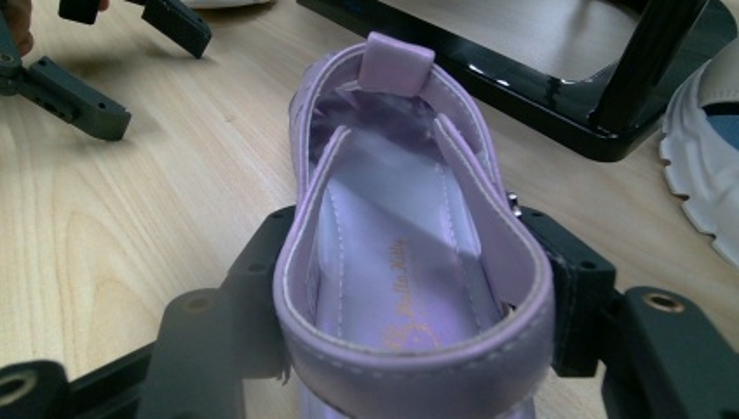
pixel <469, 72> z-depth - 202 mm
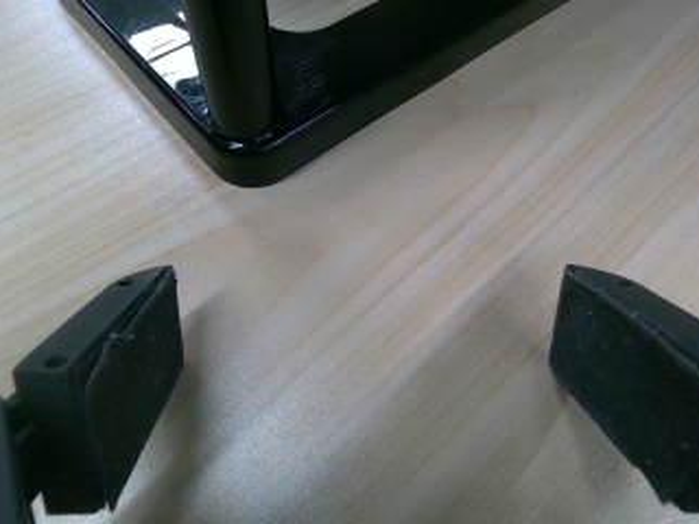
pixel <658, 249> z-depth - 120 mm
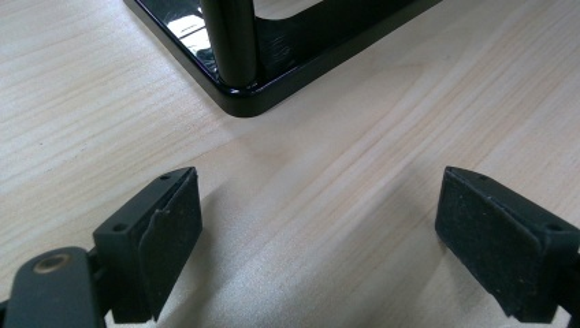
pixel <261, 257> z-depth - 97 mm
